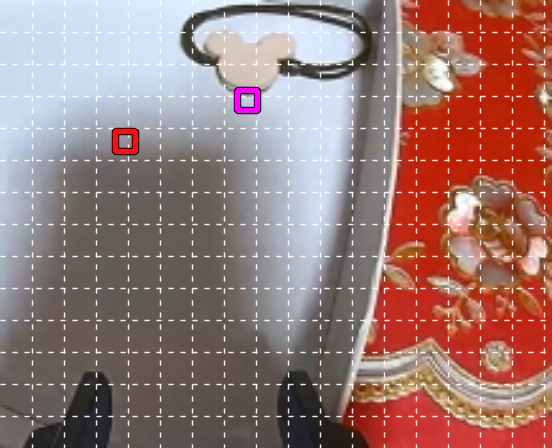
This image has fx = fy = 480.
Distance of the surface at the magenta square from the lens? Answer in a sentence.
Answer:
Judging by eye, the surface at the magenta square is 7.3 inches from the camera.
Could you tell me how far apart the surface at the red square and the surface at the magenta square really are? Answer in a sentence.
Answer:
Going straight from the surface at the red square to the surface at the magenta square covers 2.0 inches.
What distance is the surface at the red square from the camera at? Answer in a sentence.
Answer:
The z-distance from the camera to the surface at the red square is 7.0 inches.
